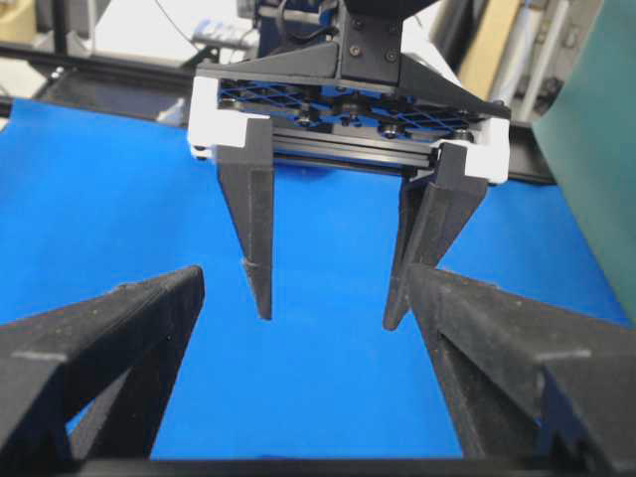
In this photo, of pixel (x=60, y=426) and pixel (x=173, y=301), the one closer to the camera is pixel (x=60, y=426).
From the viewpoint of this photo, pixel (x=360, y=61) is 0.261 m away.
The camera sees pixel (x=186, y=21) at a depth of 1.144 m.
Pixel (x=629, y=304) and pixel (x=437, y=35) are 1.622 m apart.
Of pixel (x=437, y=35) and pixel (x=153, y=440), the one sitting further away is pixel (x=437, y=35).
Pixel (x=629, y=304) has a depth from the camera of 0.629 m.
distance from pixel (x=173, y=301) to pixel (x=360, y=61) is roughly 0.162 m
